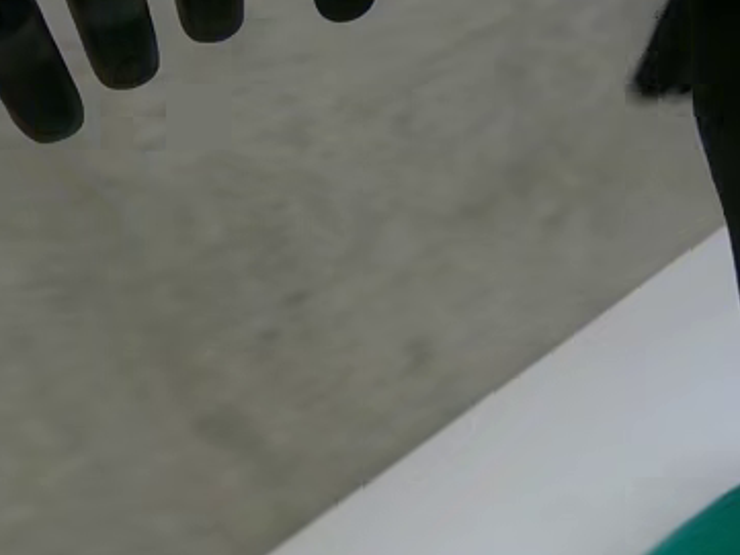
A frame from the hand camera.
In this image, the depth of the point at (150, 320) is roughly 24.7 in.
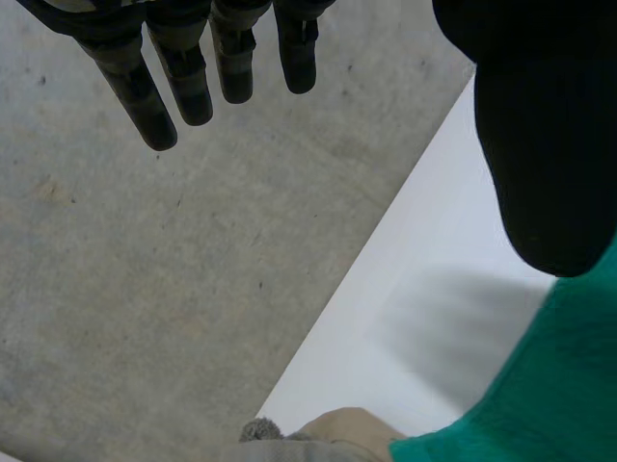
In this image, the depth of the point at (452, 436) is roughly 8.5 in.
